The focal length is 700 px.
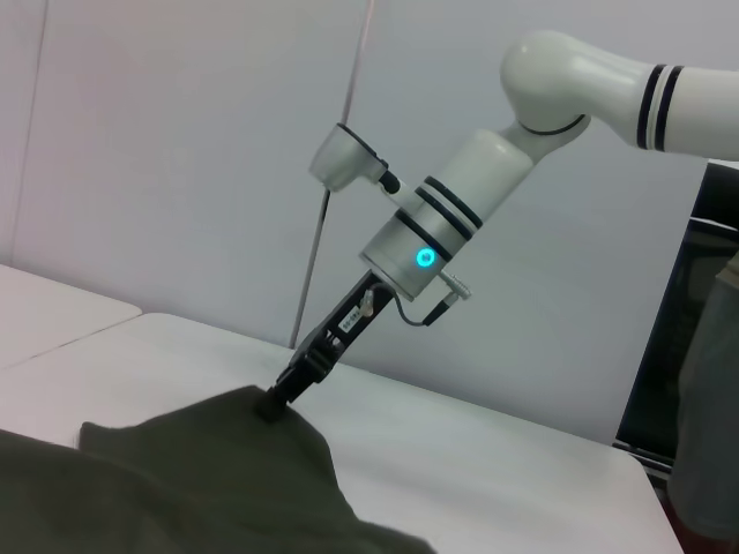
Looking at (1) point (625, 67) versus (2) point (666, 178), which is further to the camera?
(2) point (666, 178)

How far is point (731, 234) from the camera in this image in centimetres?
176.6

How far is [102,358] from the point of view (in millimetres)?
672

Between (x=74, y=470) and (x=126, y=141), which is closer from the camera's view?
(x=74, y=470)

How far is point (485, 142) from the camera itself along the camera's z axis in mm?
498

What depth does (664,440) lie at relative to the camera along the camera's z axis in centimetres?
152.7

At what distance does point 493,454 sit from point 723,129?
36.3cm

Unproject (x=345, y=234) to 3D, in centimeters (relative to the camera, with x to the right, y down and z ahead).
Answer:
(-1.8, -5.3, 80.0)

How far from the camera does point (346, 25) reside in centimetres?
75.4

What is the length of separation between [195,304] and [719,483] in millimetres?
826

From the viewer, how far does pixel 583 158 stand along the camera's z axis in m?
0.742

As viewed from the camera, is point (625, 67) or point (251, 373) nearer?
point (625, 67)

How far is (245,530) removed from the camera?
0.435 m

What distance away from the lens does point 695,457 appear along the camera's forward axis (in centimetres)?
110.2

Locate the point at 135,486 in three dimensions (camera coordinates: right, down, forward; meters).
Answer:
(-0.142, 0.129, 0.446)

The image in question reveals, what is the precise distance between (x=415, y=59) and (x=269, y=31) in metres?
0.162

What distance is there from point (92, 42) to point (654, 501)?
0.763 m

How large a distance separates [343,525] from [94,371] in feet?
0.966

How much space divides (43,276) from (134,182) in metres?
0.173

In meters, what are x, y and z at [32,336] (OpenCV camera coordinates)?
(-0.315, 0.053, 0.682)

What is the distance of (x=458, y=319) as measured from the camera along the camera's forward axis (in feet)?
2.607
